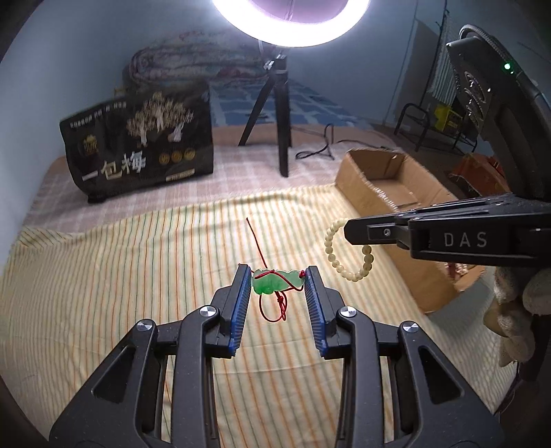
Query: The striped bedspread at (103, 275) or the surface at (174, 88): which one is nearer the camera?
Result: The striped bedspread at (103, 275)
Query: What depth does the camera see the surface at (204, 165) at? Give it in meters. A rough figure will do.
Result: Approximately 0.31 meters
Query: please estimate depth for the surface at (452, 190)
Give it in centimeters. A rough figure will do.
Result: Approximately 118 centimeters
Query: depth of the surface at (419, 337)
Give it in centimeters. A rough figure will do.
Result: Approximately 6 centimeters
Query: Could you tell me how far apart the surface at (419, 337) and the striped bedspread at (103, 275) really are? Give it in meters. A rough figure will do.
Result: Approximately 0.28 meters
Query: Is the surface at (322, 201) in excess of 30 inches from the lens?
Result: No
